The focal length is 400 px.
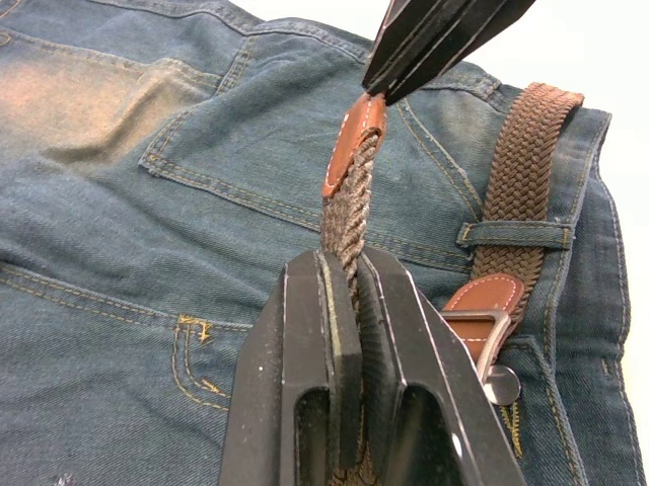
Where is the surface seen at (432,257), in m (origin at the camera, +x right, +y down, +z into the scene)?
(0.060, 0.009, 0.219)

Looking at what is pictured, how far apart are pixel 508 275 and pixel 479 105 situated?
12.9cm

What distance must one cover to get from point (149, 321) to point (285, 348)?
0.556ft

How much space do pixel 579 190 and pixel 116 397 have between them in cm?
25.6

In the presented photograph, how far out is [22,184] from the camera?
0.240 metres

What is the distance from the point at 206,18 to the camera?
32.6 centimetres

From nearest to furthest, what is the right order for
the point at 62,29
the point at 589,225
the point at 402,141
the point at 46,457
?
the point at 46,457
the point at 589,225
the point at 402,141
the point at 62,29

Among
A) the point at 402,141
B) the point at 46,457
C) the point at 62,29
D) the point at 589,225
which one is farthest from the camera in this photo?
the point at 62,29

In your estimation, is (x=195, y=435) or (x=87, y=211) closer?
(x=195, y=435)

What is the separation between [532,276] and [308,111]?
177 mm

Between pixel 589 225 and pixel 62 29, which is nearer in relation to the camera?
pixel 589 225

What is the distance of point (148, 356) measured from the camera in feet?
0.652

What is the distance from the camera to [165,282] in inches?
8.48

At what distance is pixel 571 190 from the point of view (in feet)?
0.691

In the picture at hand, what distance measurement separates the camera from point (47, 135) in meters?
0.275

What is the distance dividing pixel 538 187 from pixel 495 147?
0.121 ft

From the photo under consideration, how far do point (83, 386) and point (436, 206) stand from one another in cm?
20.7

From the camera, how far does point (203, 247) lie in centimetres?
22.6

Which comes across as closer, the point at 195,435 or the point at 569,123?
the point at 195,435

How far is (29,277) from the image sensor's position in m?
0.216

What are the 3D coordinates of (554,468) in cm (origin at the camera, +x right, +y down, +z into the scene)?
(9.1, 9.0, 15.6)

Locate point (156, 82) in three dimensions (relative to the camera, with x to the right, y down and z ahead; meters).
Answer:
(-0.124, -0.118, 0.296)

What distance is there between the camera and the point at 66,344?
20.3 cm
